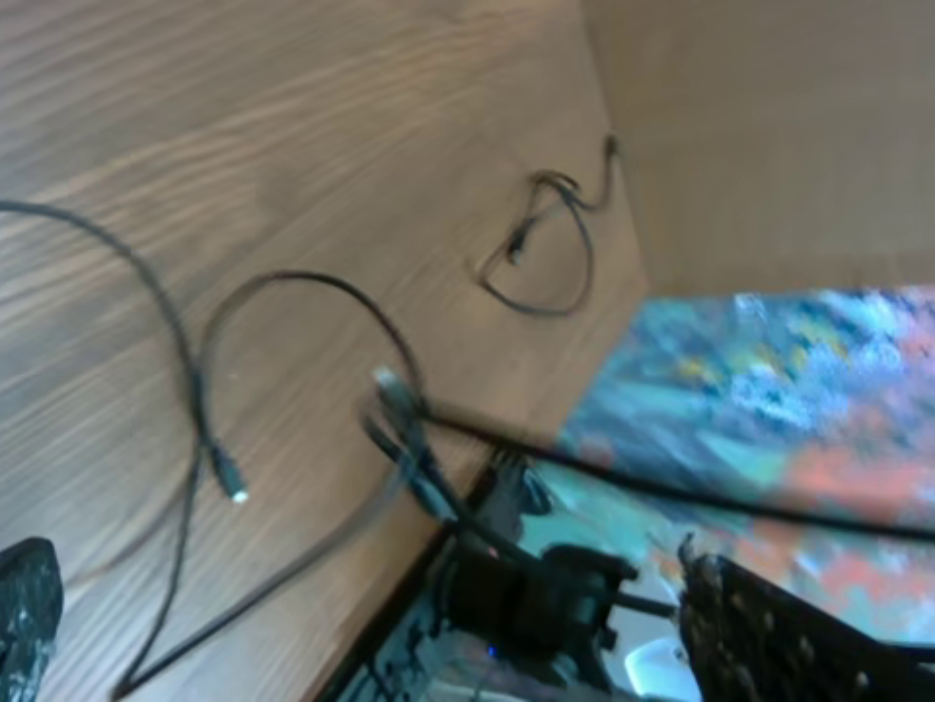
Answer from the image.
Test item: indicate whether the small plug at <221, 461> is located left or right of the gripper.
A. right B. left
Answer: B
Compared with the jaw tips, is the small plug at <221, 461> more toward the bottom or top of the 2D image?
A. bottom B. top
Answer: B
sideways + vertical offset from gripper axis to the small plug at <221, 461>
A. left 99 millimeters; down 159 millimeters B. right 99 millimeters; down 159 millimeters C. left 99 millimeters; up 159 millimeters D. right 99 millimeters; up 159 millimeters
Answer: A
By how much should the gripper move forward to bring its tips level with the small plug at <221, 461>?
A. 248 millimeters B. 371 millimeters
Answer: A
